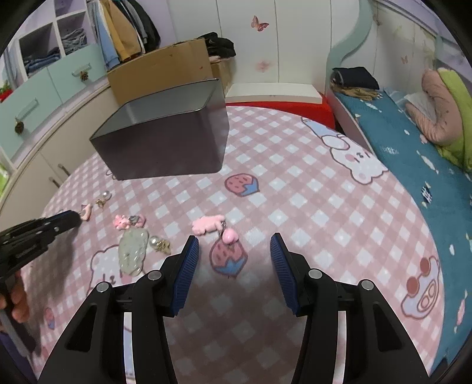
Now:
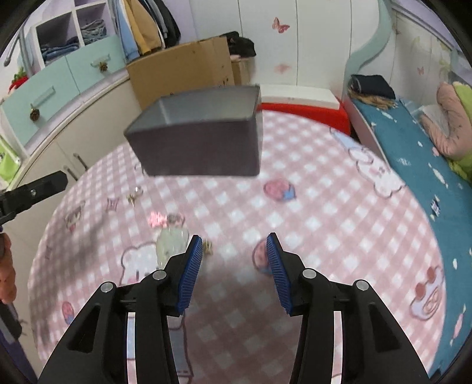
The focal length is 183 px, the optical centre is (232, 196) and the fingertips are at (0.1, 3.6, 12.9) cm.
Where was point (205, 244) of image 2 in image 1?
[162, 244]
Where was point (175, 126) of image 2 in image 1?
[136, 125]
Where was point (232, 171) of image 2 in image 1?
[195, 168]
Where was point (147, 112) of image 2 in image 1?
[114, 116]
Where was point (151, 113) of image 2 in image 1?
[117, 116]
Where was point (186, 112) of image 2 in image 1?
[151, 110]
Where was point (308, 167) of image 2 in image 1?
[274, 158]
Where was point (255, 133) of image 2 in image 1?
[213, 125]
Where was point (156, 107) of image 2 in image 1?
[123, 110]
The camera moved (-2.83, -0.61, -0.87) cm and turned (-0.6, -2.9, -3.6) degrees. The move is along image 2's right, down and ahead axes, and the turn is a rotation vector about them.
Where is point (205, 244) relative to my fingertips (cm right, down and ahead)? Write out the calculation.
In image 1: (162, 244)
Lens distortion: too large to triangulate
Estimated depth ≈ 14.9 cm
Right of the camera = (x - centre x) * depth / focal length = (205 - 232) * 14.9 / 183 = -2.2 cm
Down from the camera = (y - centre y) * depth / focal length = (244 - 196) * 14.9 / 183 = 3.9 cm
Offset = (right, down, depth) - fingertips = (-2.2, 3.9, 14.9) - (0.1, 3.6, 12.9) = (-2.3, 0.3, 2.0) cm
If I closed now, would that point be between the fingertips? no
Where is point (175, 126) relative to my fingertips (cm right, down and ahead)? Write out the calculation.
In image 1: (136, 125)
Lens distortion: too large to triangulate
Estimated depth ≈ 15.0 cm
Right of the camera ≈ -5.1 cm
Down from the camera ≈ -6.3 cm
Offset = (right, down, depth) - fingertips = (-5.1, -6.3, 15.0) - (0.1, 3.6, 12.9) = (-5.2, -9.9, 2.1) cm
If I closed now, would that point be between the fingertips? no
